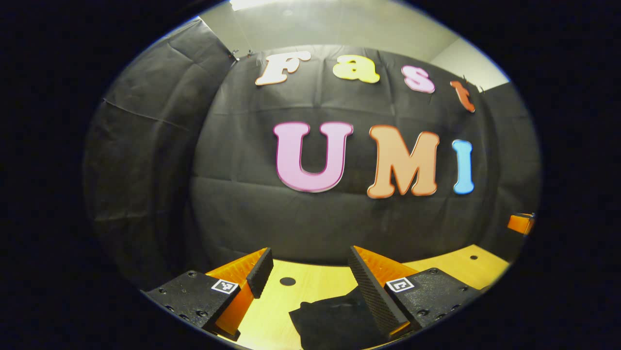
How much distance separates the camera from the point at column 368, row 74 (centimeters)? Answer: 53.5 cm
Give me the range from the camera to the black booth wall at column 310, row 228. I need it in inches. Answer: 20.6 in
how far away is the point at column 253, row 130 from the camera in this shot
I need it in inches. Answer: 23.5 in
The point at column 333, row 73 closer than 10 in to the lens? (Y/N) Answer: N
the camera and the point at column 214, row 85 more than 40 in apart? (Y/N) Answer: N
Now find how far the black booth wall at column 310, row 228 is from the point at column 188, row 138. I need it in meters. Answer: 0.695 m
